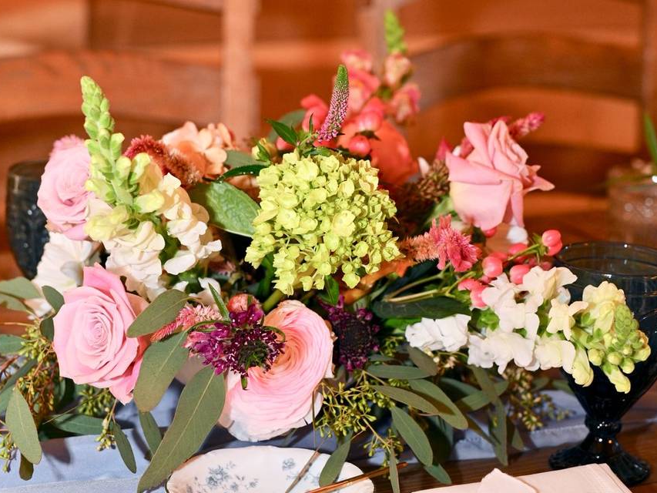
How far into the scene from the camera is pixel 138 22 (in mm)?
2975

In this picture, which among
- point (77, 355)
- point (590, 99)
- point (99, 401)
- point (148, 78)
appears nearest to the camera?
point (77, 355)

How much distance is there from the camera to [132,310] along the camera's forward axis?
1.96 feet

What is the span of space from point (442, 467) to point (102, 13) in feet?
8.60

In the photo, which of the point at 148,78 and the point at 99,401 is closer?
the point at 99,401

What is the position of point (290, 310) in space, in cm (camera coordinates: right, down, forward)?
(-3, 5, 63)

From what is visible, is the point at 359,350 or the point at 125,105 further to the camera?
the point at 125,105

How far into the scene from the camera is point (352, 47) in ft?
10.3

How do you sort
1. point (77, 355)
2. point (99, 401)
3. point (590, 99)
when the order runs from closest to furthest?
1. point (77, 355)
2. point (99, 401)
3. point (590, 99)

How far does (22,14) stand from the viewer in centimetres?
280

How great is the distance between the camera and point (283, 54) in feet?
10.2

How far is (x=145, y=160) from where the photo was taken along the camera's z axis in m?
0.55

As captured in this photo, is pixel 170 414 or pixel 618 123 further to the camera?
pixel 618 123

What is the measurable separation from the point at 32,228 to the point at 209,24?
2.23m

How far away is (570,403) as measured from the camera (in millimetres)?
820

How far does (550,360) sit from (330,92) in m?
2.58

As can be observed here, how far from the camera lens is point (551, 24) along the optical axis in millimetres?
3374

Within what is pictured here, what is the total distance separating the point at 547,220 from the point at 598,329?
891 millimetres

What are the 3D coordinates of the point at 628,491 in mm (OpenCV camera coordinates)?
(215, 175, 610)

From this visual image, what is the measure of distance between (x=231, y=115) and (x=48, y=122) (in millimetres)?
1627

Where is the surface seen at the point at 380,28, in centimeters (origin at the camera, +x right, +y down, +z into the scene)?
(10, -42, 163)

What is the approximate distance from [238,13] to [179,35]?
65.3 inches

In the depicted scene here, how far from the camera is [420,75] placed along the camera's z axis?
1648 mm
